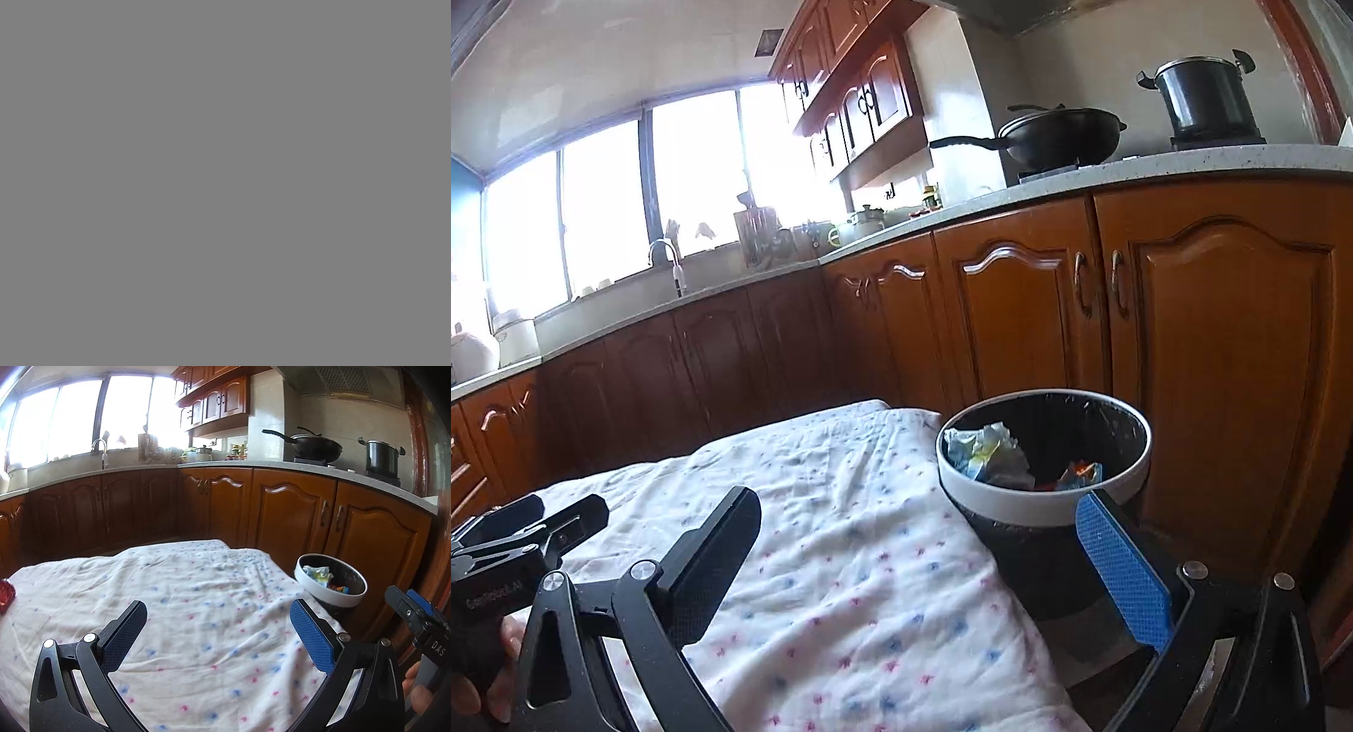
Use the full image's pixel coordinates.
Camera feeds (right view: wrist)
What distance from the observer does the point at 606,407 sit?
1.26 meters

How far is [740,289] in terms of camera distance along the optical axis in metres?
1.51

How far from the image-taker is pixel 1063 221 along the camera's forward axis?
565 mm

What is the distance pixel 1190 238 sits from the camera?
39.0 cm

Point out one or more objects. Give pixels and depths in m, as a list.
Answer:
- black liner (1082,429): 0.378 m
- cloth-covered table (847,511): 0.316 m

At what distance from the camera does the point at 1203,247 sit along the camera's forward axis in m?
0.38

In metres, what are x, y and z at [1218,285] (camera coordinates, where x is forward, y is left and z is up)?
(0.372, -0.430, 0.116)

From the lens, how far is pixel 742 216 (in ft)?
5.99

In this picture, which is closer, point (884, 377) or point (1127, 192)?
point (1127, 192)

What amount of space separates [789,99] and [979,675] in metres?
2.59

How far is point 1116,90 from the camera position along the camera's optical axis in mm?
759

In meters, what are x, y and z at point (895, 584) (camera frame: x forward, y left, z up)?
(0.221, 0.005, -0.145)

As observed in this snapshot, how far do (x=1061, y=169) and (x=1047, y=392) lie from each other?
2.030 feet

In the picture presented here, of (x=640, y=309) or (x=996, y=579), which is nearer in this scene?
(x=996, y=579)

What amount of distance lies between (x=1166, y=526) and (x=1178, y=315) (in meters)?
0.40

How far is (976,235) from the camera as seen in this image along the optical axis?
0.77 meters

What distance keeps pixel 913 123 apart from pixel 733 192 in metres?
1.32

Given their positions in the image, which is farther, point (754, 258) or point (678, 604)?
point (754, 258)
